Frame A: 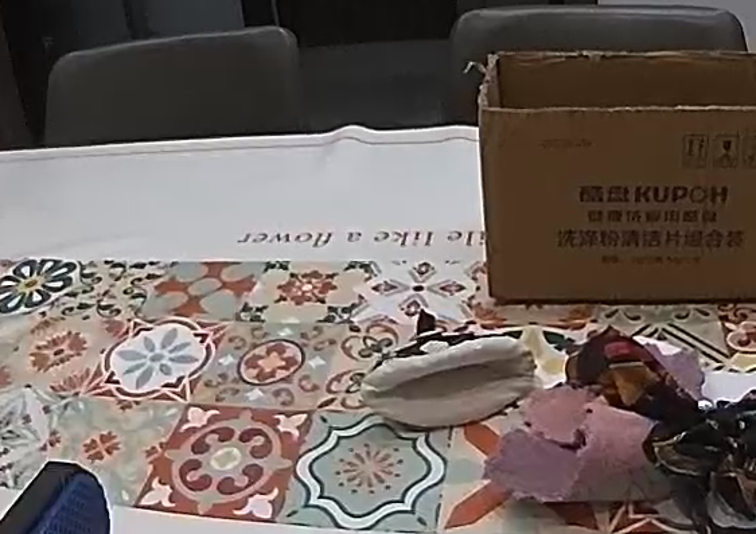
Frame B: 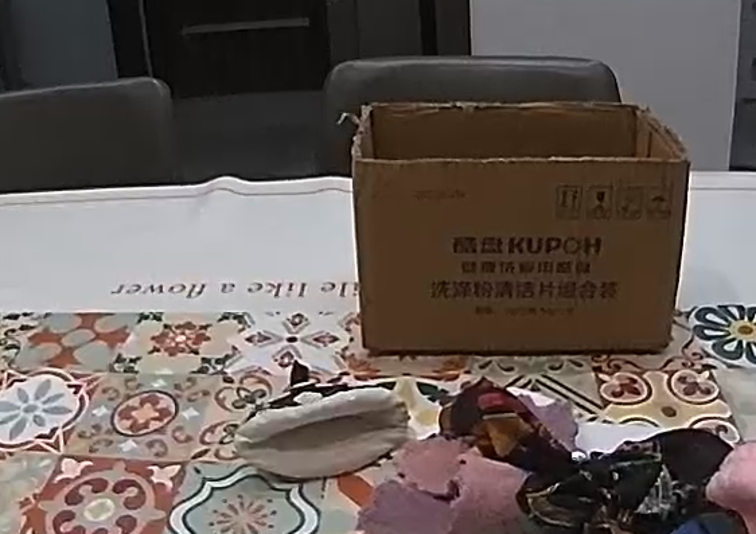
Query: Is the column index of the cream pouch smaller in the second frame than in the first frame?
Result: yes
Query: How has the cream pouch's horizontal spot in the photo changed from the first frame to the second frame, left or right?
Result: left
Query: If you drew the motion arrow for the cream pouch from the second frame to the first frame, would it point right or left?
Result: right
